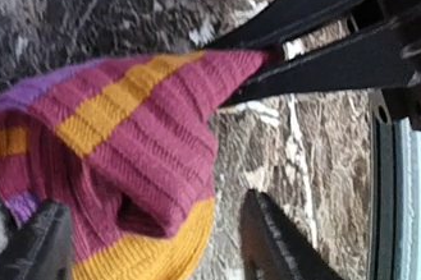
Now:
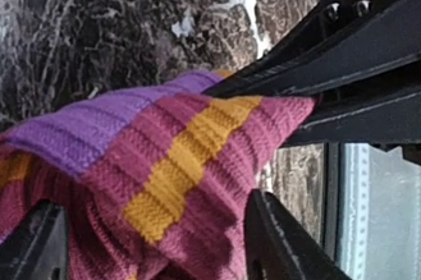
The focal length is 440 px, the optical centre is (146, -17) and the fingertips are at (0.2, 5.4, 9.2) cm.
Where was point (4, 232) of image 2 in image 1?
[11, 197]
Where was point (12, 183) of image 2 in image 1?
[16, 157]
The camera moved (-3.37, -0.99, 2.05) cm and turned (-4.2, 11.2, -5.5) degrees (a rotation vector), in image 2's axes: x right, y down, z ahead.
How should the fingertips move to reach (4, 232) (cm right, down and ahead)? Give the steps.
Same point in image 1: (11, 197)
Lens distortion: large, but it has little effect on this depth
Corrected for the turn = (11, 197) rotated by (4.2, -11.2, 5.5) degrees = (-104, 156)
Parallax in x = -104 − 4 = -108 px
Pixels from centre = -104 − 146 = -250 px
Depth = (focal length × move right − pixels from centre × move ahead) / parallax = (440 × (-3.37) − (-250) × 2.05) / (-108) = (-1482.8 − (-512.5)) / (-108) = -970.3 / (-108) = 9.0 cm
Right of the camera ≈ -3.4 cm
Down from the camera ≈ 5.9 cm
From the fingertips = (right, down, depth) − fingertips = (-3.4, 5.9, 9.0) − (0.2, 5.4, 9.2) = (-3.6, 0.5, -0.2) cm
Would the fingertips close on that exact spot? maybe
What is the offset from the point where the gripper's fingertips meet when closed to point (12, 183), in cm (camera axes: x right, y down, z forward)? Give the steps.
Same point in image 1: (16, 157)
Lens distortion: large, but it has little effect on this depth
Corrected for the turn = (16, 157) rotated by (4.2, -11.2, 5.5) degrees = (-96, 115)
Parallax in x = -96 − 12 = -108 px
Pixels from centre = -96 − 146 = -242 px
Depth = (focal length × move right − pixels from centre × move ahead) / parallax = (440 × (-3.37) − (-242) × 2.05) / (-108) = (-1482.8 − (-496.1)) / (-108) = -986.7 / (-108) = 9.1 cm
Right of the camera ≈ -3.1 cm
Down from the camera ≈ 4.6 cm
From the fingertips = (right, down, depth) − fingertips = (-3.1, 4.6, 9.1) − (0.2, 5.4, 9.2) = (-3.3, -0.8, -0.1) cm
Would the fingertips close on that exact spot? maybe
